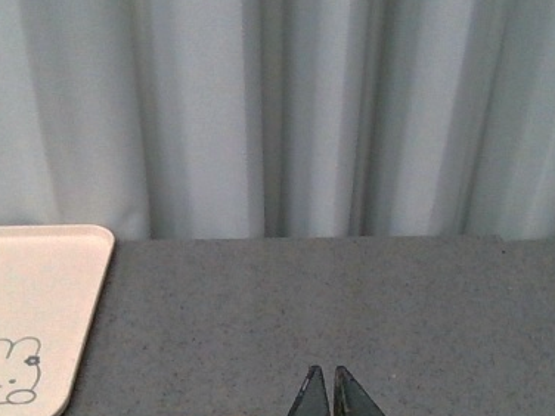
Operator: Which has the larger distance to the camera, pixel (102,106) or pixel (338,219)?
Robot: Pixel (338,219).
Operator: Which is more close to camera, pixel (179,413) or pixel (87,252)?
Robot: Pixel (179,413).
Operator: Which one is more distant from the lens: pixel (414,164) or pixel (93,40)?
Robot: Pixel (414,164).
Operator: depth from camera for pixel (321,362)
Robot: Approx. 18.3 inches.
Operator: Quick check: how far is pixel (179,413) from pixel (87,252)?
Robot: Approx. 9.5 inches.
